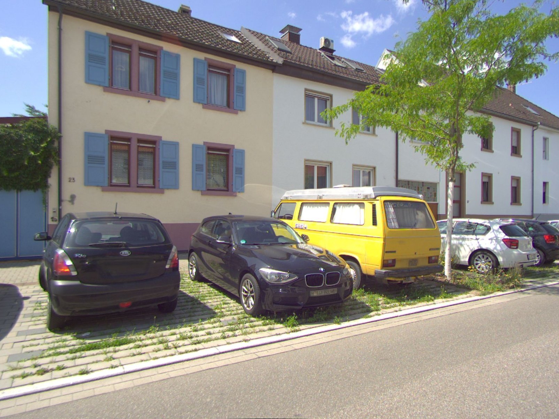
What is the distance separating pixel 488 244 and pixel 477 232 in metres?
0.49

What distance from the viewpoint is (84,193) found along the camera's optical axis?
10.1m

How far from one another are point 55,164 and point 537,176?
1134 inches

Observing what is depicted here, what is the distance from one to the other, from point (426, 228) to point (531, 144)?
909 inches

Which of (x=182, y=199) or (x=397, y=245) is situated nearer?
(x=397, y=245)

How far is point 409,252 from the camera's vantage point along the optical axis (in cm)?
661

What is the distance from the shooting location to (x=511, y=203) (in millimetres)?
23017

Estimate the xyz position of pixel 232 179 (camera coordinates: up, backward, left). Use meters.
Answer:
(1.04, -12.65, 1.73)

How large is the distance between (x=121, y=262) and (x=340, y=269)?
10.5ft

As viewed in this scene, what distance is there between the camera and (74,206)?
9.96 meters

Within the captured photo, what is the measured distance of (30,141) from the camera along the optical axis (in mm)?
9251

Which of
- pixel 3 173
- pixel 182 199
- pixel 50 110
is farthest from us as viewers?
pixel 182 199

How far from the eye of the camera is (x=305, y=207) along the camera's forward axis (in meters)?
8.36

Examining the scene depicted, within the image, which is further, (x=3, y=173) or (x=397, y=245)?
(x=3, y=173)

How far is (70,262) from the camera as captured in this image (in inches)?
161

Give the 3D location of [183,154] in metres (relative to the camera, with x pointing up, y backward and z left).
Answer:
(1.81, -11.69, 3.27)

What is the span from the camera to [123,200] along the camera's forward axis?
10.7 metres

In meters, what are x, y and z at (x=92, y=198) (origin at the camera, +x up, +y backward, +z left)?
(0.33, -10.19, 5.64)

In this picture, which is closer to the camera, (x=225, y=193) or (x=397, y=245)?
(x=397, y=245)

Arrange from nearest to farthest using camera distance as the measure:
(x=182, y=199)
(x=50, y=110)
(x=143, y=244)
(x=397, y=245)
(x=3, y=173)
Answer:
(x=143, y=244)
(x=397, y=245)
(x=3, y=173)
(x=50, y=110)
(x=182, y=199)

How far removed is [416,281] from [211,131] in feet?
27.2

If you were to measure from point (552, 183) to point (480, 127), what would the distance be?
22.0 meters

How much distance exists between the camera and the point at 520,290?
717 cm
